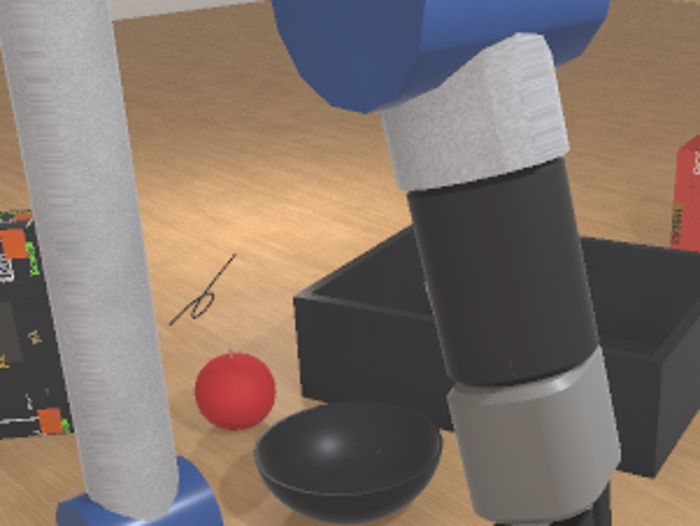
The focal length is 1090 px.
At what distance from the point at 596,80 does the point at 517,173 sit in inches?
96.56

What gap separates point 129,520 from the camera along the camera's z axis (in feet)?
2.449

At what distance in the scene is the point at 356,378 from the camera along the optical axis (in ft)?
3.785

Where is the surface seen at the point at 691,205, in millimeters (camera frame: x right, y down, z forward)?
(439, -73, 1394)

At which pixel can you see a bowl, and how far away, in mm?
(350,459), 1047 mm

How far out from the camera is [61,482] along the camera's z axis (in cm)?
106.3

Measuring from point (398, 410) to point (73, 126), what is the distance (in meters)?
0.490

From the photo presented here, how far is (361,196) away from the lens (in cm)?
190.5

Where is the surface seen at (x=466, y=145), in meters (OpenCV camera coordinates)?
(0.039, -0.039, 0.371)

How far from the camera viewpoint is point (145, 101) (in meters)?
2.738

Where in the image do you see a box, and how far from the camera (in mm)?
(698, 194), 1385 mm

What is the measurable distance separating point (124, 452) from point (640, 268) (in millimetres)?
722

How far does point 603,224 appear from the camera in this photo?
1.700 meters

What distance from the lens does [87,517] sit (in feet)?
2.427

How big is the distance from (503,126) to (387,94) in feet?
0.134

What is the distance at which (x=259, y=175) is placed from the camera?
2062mm
